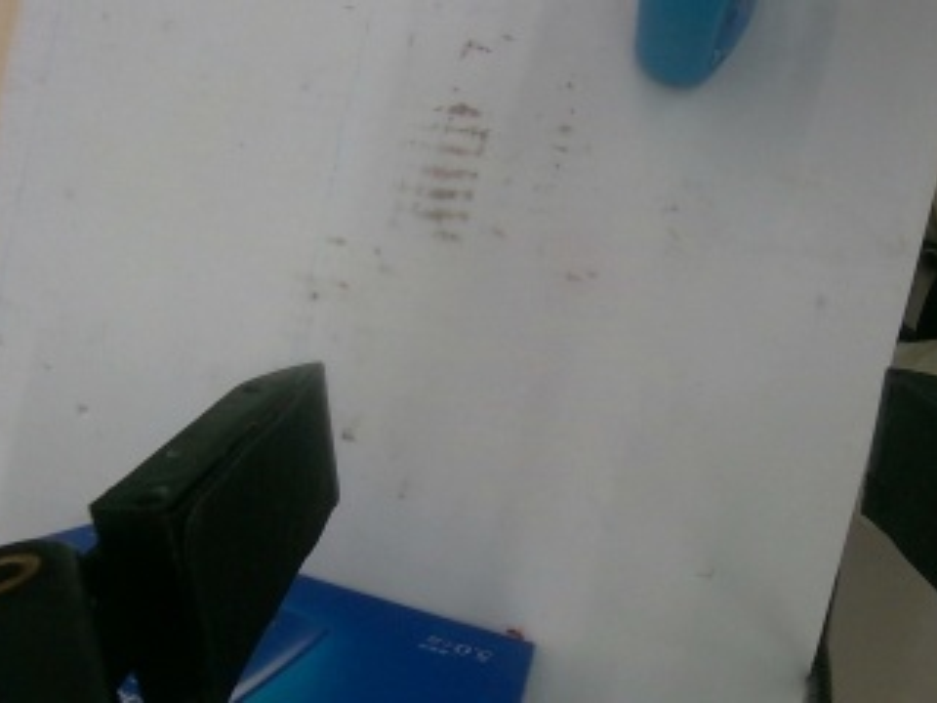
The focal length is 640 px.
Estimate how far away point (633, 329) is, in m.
0.320
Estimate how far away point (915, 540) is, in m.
0.081
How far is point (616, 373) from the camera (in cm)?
32.1
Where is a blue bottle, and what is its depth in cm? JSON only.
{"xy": [689, 33], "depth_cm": 27.3}
